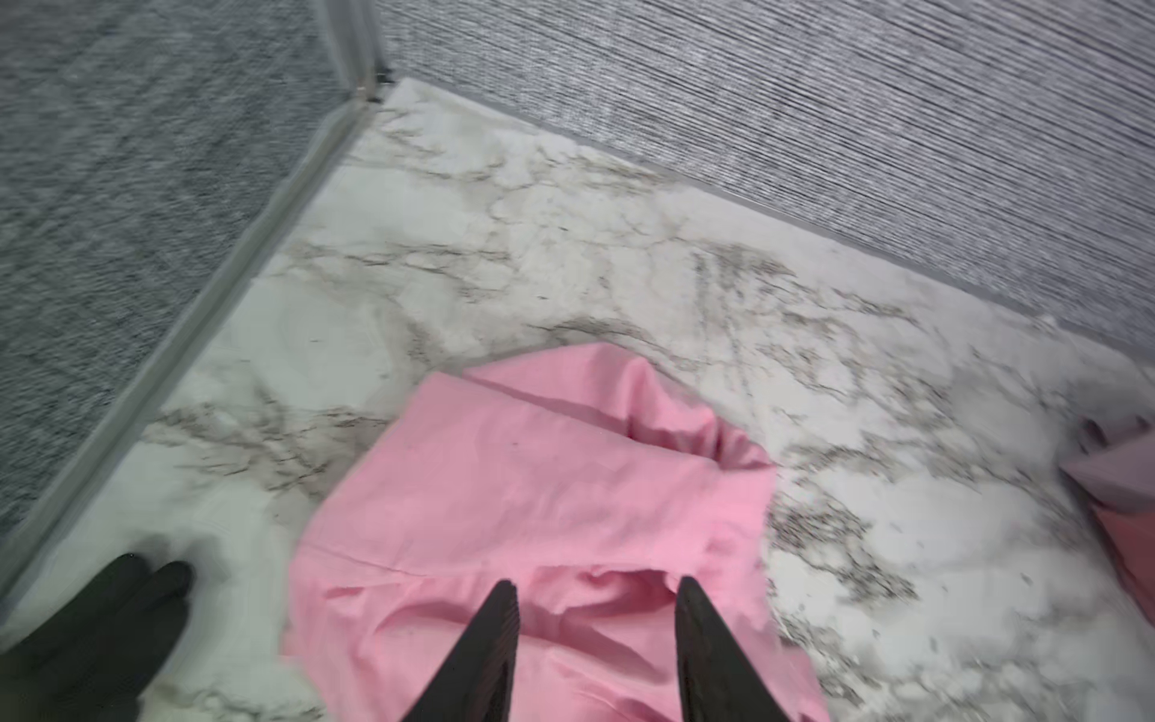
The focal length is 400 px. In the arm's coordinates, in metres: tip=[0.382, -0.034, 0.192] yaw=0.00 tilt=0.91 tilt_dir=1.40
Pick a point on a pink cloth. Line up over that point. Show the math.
Pink cloth: pixel (551, 472)
Going straight down, the gripper lands at: (532, 583)
Error right in the image ≈ 0.008 m
Error up in the image ≈ 0.058 m
Image right, in the arm's axes = (cos(yaw), sin(yaw)) = (cos(0.00), sin(0.00)) = (1.000, 0.000)
Image up, in the arm's axes = (-sin(yaw), cos(yaw)) = (0.000, 1.000)
Move = error right * image right + error up * image up = 0.008 * (1.000, 0.000) + 0.058 * (0.000, 1.000) = (0.008, 0.058) m
Goal = tip + move = (0.382, -0.034) + (0.008, 0.058) = (0.390, 0.024) m
Distance to move = sqrt(0.008^2 + 0.058^2) = 0.059 m
Lined up to begin with (within 0.02 m)? 0.059 >= 0.02, so no
